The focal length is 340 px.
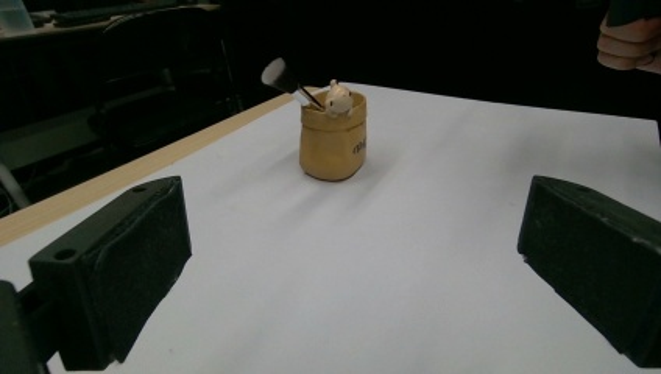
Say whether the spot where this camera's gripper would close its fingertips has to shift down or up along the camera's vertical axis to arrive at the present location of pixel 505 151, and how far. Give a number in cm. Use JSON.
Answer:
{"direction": "up", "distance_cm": 4.6}

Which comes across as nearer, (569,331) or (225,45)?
(569,331)

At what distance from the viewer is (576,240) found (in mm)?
66

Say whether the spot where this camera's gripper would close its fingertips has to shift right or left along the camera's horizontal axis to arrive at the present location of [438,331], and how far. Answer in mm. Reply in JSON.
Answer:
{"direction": "right", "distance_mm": 60}

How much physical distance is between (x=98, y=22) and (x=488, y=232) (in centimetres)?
136.4

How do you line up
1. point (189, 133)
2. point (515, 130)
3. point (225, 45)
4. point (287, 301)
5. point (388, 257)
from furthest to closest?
1. point (225, 45)
2. point (189, 133)
3. point (515, 130)
4. point (388, 257)
5. point (287, 301)

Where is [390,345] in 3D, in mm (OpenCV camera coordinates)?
(38, 100, 213)

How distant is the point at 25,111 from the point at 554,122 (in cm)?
206.0

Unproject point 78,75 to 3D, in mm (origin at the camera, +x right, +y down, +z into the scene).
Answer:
(-1262, -560, 1679)

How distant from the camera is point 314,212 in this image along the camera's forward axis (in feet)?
1.087

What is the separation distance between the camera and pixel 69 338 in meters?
0.057

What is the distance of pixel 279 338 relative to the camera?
0.720 ft

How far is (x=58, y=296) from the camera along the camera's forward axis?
54 mm

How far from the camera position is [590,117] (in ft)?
1.606

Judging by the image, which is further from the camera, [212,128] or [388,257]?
[212,128]

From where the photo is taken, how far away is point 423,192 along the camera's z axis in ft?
1.152

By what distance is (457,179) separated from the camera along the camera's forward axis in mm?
369

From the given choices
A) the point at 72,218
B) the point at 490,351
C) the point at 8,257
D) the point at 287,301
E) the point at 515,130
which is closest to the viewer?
the point at 490,351

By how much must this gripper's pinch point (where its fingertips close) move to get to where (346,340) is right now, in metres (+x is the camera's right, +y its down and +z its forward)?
(0.000, 0.096, 0.105)

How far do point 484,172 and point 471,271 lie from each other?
15.8cm

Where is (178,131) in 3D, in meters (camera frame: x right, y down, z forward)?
(-0.536, -0.196, 1.187)

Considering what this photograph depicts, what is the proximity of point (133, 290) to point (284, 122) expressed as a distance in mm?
478

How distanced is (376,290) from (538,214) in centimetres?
18.8

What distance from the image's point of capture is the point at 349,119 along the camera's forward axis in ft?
1.128

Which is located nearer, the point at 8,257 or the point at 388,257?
the point at 388,257

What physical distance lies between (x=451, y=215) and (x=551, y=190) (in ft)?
0.839

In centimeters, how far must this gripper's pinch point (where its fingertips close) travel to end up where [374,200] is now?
23.6
